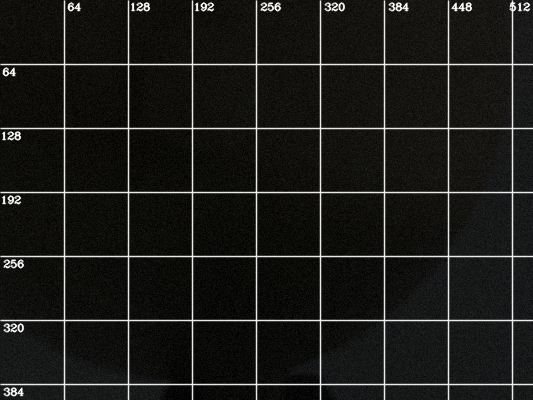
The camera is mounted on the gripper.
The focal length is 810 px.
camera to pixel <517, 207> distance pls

Around 45.9 centimeters.

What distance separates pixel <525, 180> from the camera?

Close to 45.8 centimeters.

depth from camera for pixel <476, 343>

Roughly 46.1 centimeters.

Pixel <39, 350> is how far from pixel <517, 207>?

27.0 centimeters

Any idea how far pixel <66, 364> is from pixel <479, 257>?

Looks like 23.8 centimeters.

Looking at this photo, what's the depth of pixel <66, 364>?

Depth: 35.2 centimeters.

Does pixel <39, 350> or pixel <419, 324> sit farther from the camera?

Pixel <419, 324> is the farther one.

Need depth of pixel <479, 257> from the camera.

Maybe 46.5 centimeters.

